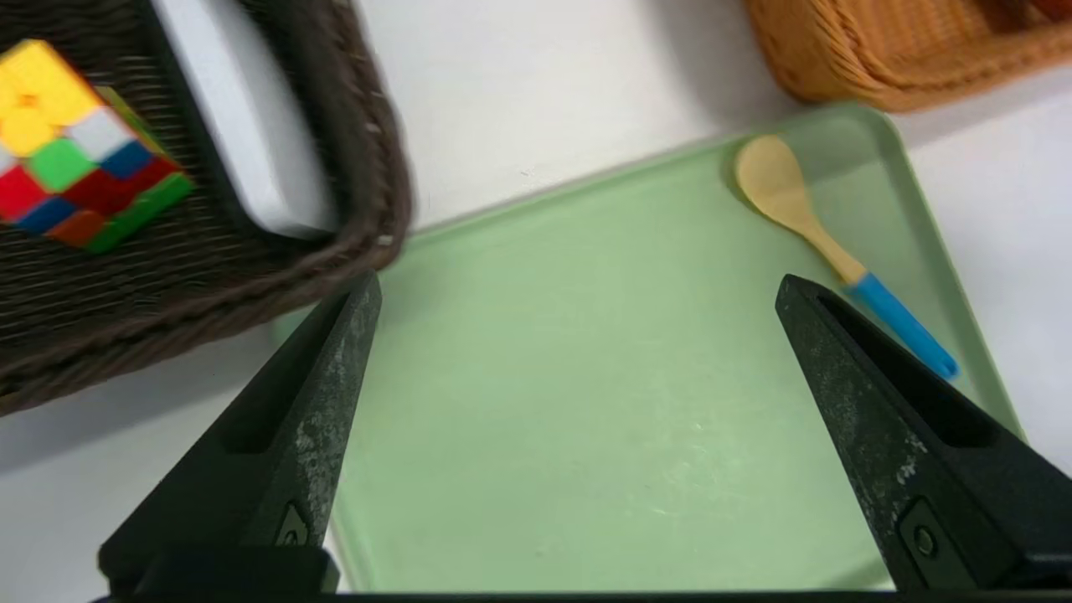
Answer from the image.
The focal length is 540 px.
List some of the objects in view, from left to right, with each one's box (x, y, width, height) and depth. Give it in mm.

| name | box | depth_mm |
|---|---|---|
| dark brown wicker basket | [0, 0, 410, 415] | 266 |
| colorful puzzle cube | [0, 40, 193, 213] | 213 |
| red object | [60, 168, 69, 48] | 228 |
| black and white object | [152, 0, 186, 239] | 222 |
| green tray | [334, 106, 684, 485] | 302 |
| wooden spoon | [736, 136, 223, 243] | 323 |
| orange-brown wicker basket | [745, 0, 327, 111] | 345 |

